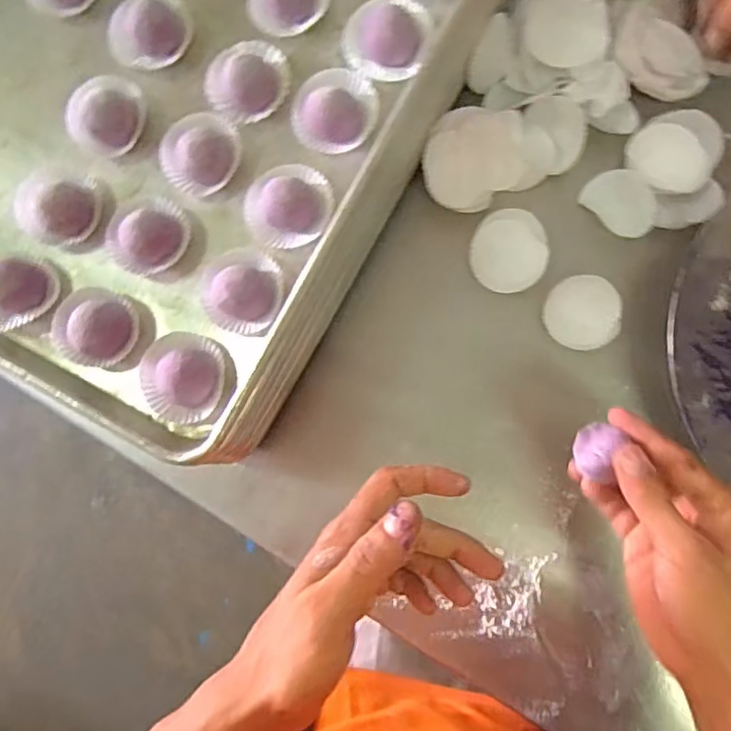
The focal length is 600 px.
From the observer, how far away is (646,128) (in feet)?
1.57

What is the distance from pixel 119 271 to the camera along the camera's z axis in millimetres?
438

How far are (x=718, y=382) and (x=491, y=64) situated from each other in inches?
12.35

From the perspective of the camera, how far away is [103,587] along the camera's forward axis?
55.41 inches

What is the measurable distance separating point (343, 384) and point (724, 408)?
299 millimetres

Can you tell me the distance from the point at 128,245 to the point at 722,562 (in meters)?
0.41

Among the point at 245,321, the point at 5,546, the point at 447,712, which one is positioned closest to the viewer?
the point at 245,321

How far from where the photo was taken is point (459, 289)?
496mm

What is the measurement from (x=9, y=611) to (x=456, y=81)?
4.887 ft

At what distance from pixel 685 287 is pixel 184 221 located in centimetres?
36.3

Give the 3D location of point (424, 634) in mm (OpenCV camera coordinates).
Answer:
(48, 213, 482)

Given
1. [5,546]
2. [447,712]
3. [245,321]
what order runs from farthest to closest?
[5,546], [447,712], [245,321]

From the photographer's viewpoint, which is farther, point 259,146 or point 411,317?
point 411,317

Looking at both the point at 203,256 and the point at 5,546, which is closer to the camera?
the point at 203,256

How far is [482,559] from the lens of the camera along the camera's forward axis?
324 millimetres

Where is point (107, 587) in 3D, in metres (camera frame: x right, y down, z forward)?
(-0.583, 0.503, 1.410)

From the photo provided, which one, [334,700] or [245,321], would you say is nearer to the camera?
[245,321]

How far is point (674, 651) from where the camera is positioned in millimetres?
313

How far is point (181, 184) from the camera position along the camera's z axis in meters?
0.43

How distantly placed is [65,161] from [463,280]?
12.33 inches

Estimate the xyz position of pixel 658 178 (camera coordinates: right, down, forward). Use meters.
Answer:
(0.240, -0.153, 0.477)

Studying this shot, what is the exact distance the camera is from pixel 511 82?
49.5 centimetres

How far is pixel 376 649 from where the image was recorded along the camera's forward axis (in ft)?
1.80
